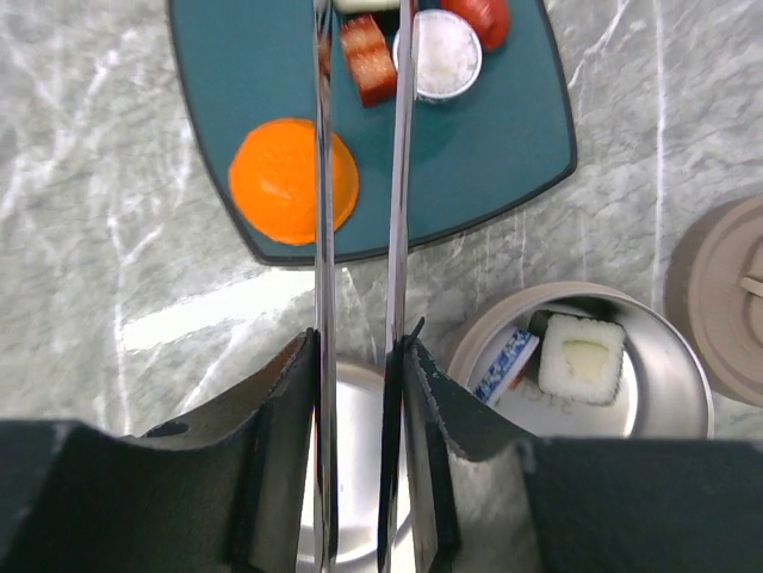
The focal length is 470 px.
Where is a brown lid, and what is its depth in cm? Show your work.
Position in the image: (713, 283)
Edge pixels: (714, 210), (714, 388)
Size in the image = 388 - 210 = 178 px
Physical size ≈ 9.5 cm
Depth = focal length · physical size / size in the image = 470 · 9.5 / 178 = 25.1 cm
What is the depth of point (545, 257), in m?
0.25
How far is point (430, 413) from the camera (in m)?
0.09
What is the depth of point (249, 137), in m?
0.22
